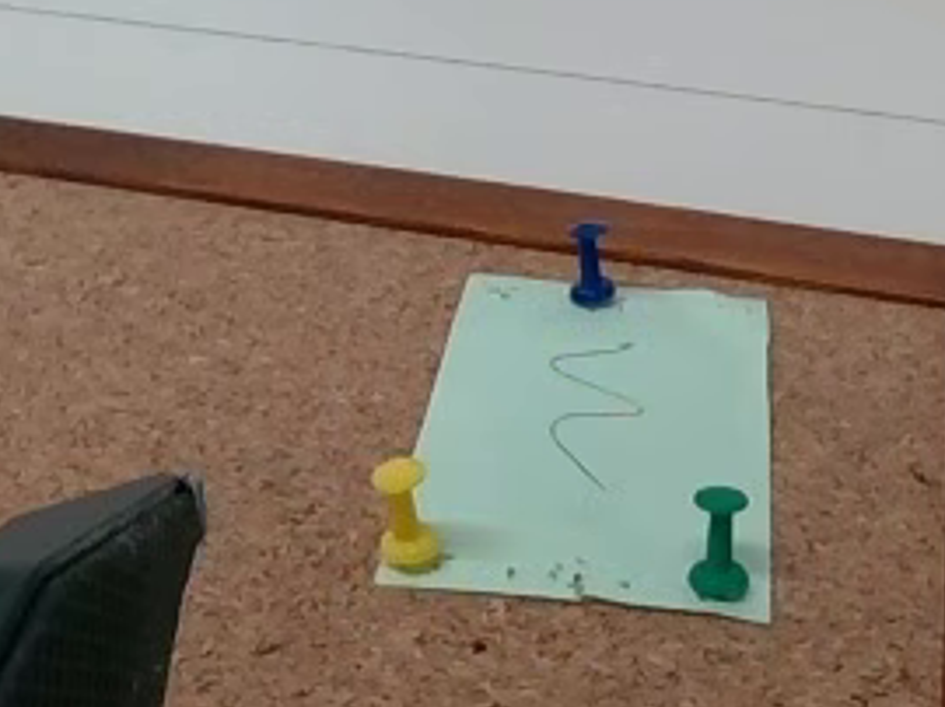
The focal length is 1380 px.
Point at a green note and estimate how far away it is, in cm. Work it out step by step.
Pixel: (596, 435)
Edge pixels: (422, 425), (767, 458)
Size in the image = √((767 - 422)² + (458 - 425)²) = 347 px
Real size ≈ 5.0 cm
Depth = focal length · real size / size in the image = 1380 · 5.0 / 347 = 19.9 cm
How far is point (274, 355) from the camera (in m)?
0.216
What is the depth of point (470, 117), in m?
0.312
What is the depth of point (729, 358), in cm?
21.6
